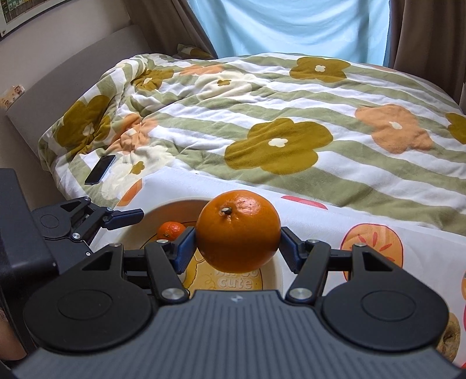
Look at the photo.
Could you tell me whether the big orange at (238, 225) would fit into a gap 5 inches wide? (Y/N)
Y
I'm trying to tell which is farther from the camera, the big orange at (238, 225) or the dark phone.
The dark phone
